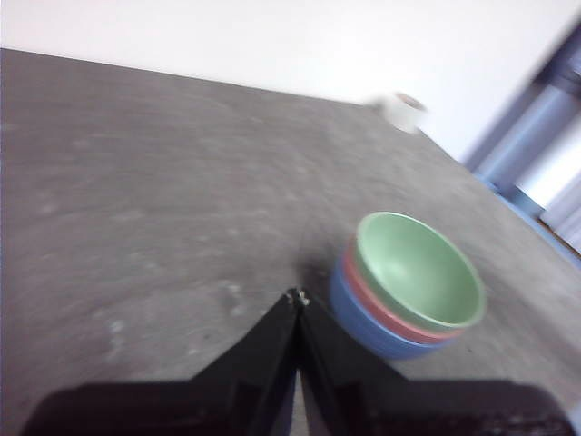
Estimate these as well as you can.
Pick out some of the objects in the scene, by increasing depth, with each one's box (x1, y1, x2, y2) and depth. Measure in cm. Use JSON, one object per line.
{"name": "pink bowl", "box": [342, 242, 463, 343], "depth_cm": 40.1}
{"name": "blue bowl", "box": [330, 262, 451, 360], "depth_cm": 41.2}
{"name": "green bowl", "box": [355, 213, 486, 332], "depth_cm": 51.2}

